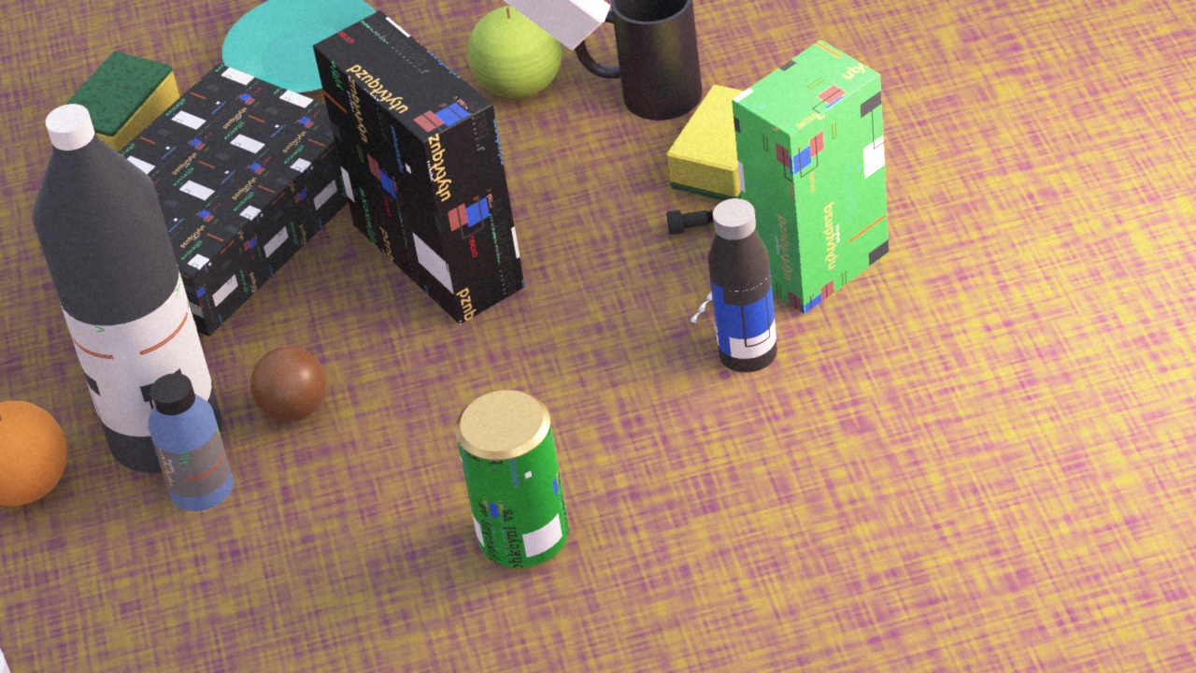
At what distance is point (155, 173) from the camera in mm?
2272

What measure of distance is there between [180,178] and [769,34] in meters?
0.52

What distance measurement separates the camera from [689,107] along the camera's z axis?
7.725ft

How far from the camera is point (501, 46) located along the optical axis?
2344mm

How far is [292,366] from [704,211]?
35.9 cm

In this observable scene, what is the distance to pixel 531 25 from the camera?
235.1 cm

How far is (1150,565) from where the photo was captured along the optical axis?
1.96 m

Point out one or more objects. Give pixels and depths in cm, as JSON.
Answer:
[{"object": "ball", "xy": [288, 384], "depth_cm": 211.1}, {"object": "sponge", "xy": [126, 96], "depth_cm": 239.5}]

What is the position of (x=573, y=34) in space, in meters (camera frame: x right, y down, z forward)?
(-0.017, -0.203, 1.904)

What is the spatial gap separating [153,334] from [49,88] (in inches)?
20.20

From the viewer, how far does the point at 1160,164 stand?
224.9 cm

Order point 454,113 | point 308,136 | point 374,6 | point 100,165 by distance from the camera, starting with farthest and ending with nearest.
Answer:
point 374,6 → point 308,136 → point 454,113 → point 100,165

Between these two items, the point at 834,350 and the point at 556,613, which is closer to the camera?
the point at 556,613

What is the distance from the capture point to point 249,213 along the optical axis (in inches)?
87.58

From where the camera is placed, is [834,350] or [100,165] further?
[834,350]

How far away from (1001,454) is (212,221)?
642mm

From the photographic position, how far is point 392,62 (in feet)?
7.04

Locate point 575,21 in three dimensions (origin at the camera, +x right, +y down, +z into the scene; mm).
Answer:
(-15, -211, 1895)
